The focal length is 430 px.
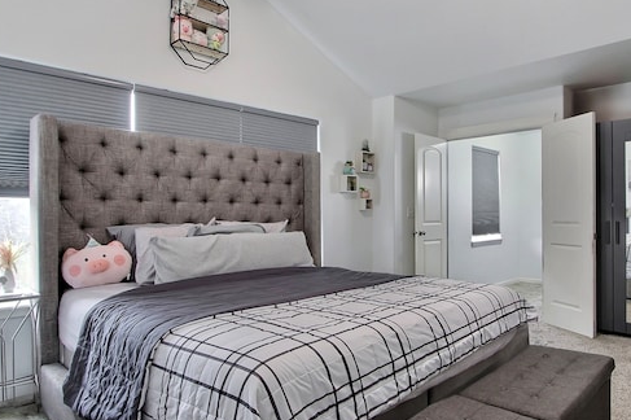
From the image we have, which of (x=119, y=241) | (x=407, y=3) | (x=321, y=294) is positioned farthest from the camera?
(x=407, y=3)

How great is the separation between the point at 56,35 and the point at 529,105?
392 centimetres

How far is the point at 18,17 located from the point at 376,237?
11.0ft

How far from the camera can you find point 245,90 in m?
3.59

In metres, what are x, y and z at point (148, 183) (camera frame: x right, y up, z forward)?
(-1.10, 0.18, 2.99)

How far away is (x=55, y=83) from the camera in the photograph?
2.73 metres

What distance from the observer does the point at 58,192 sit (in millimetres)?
2582

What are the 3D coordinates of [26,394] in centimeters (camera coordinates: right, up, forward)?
(-161, -104, 259)

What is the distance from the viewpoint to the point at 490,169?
6.05 meters

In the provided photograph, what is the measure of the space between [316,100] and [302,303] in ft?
8.83

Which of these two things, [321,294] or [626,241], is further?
[626,241]

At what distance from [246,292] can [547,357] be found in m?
1.46

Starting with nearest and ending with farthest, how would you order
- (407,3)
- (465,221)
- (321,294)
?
(321,294) → (407,3) → (465,221)

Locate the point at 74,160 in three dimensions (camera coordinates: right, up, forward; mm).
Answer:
(-1419, 298, 2698)

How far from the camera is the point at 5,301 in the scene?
7.60 feet

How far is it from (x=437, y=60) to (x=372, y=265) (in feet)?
7.03

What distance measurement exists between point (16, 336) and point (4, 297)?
15.3 inches

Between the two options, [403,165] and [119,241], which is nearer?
[119,241]

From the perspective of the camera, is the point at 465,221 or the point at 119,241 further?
the point at 465,221

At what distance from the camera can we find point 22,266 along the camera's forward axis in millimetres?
2679

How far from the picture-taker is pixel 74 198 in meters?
2.69

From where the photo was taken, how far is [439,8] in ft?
10.5

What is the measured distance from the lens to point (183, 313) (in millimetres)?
1647
